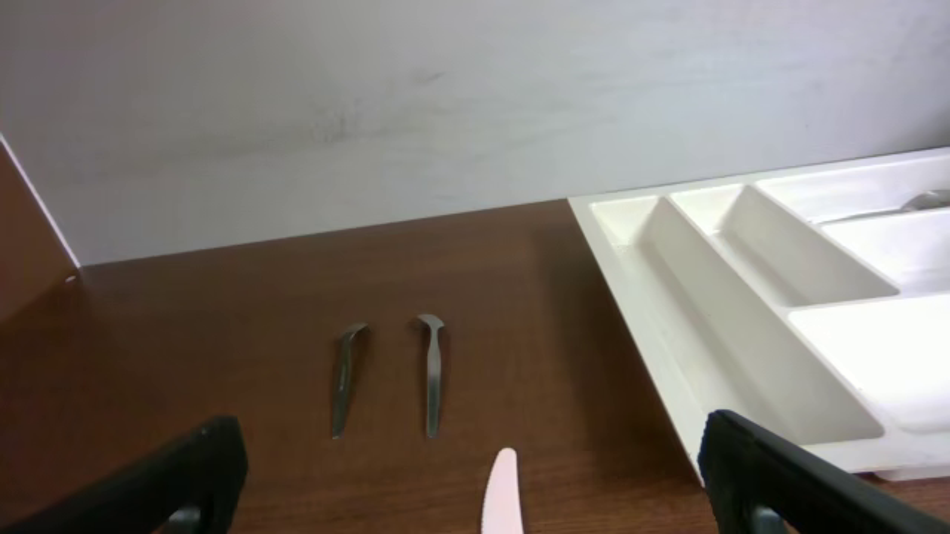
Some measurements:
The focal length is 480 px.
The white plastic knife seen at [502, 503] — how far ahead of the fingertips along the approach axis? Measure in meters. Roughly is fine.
About 0.11 m.

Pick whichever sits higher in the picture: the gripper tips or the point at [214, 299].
The point at [214, 299] is higher in the picture.

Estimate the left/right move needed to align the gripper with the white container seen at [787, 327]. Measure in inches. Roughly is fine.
Around 7 in to the right.

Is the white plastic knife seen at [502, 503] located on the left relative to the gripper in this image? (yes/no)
no

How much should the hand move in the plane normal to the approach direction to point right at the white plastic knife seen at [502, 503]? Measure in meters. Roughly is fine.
It's 0.01 m to the right and 0.16 m down.

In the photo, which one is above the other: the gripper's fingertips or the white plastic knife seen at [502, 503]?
In the photo, the gripper's fingertips are above the white plastic knife seen at [502, 503].

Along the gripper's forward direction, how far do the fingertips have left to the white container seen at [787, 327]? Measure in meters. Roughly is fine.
Roughly 0.18 m ahead of the tips.

